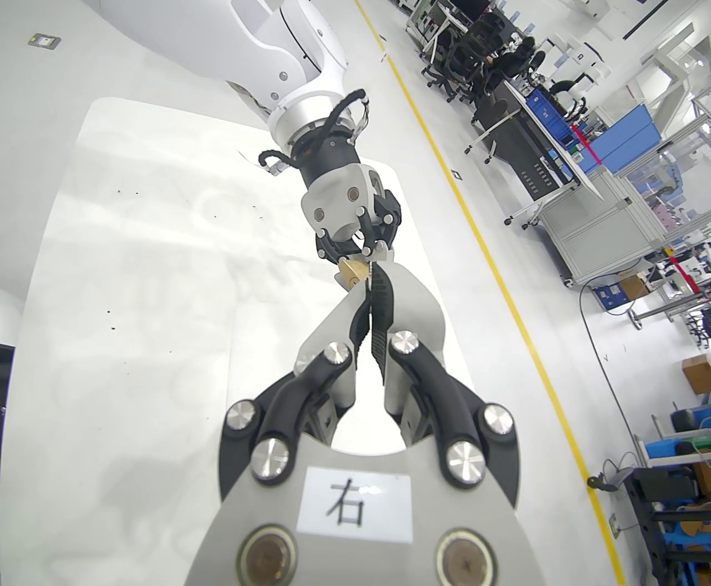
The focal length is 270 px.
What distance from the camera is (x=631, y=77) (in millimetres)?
4648

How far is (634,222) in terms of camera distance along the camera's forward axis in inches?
85.11

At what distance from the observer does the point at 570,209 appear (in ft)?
8.493

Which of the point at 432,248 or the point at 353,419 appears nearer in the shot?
the point at 353,419

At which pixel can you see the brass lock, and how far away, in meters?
(353, 273), 0.224 meters

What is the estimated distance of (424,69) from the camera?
11.969 ft

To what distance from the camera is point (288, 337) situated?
35.7 cm

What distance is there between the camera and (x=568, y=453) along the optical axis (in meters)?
1.486

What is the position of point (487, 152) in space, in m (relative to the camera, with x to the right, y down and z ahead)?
(1.647, -1.665, 3.354)

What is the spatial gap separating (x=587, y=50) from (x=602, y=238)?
241.0 centimetres

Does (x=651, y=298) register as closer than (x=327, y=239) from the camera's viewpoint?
No

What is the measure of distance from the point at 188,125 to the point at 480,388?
1.623 m

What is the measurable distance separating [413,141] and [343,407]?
9.204 ft

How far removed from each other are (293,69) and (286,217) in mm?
267

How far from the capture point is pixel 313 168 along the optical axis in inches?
9.15

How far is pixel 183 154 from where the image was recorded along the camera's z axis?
0.413 metres

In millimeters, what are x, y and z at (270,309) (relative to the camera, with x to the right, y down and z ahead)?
(-124, 40, 364)
